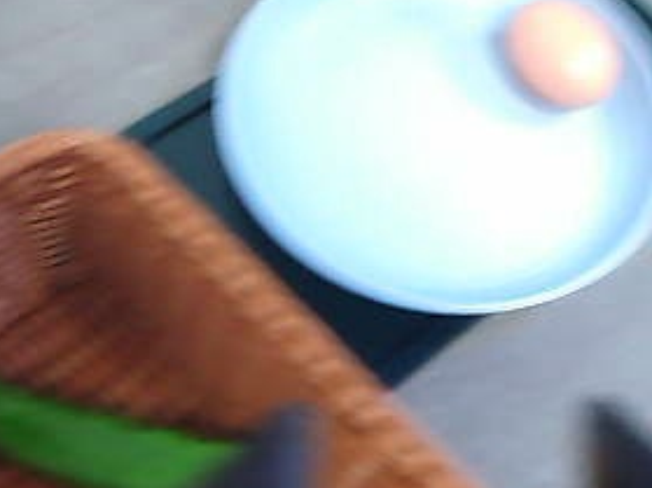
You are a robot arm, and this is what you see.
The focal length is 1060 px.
How wide is the egg from the gripper's point of view, in mm?
Answer: 59
